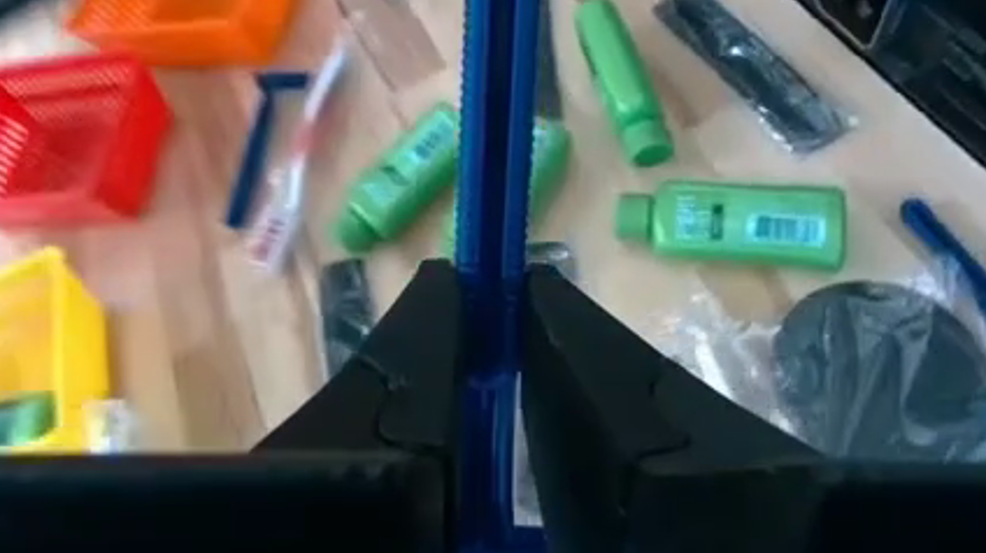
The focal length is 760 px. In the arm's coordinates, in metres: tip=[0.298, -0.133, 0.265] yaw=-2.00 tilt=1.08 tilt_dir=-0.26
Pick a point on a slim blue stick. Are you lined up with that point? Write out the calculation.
Slim blue stick: pixel (482, 36)
Where the gripper would land, going straight down: (491, 314)
Error right in the picture ≈ 0.009 m
Error up in the picture ≈ 0.017 m
Picture right, in the arm's axes = (cos(yaw), sin(yaw)) = (cos(-2.00), sin(-2.00)) = (-0.416, -0.909)
Picture up, in the arm's axes = (-sin(yaw), cos(yaw)) = (0.909, -0.416)
Move = error right × picture right + error up × picture up = 0.009 × (-0.416, -0.909) + 0.017 × (0.909, -0.416) = (0.012, -0.015) m
Goal = tip + move = (0.298, -0.133) + (0.012, -0.015) = (0.310, -0.148) m
Distance to move = √(0.012² + (-0.015)²) = 0.019 m
Lined up (within 0.02 m)? 0.019 < 0.02, so yes
